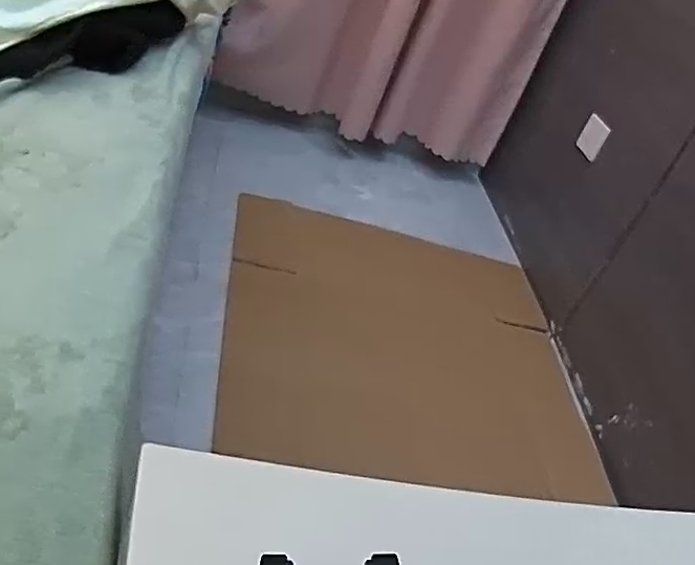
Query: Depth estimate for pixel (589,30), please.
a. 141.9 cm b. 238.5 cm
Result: a
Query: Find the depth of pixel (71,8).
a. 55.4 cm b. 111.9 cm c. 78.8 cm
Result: a
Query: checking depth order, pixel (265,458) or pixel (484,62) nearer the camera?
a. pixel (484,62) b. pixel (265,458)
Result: b
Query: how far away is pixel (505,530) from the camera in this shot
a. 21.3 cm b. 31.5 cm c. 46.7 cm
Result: b
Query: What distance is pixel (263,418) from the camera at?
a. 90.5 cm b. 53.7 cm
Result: a
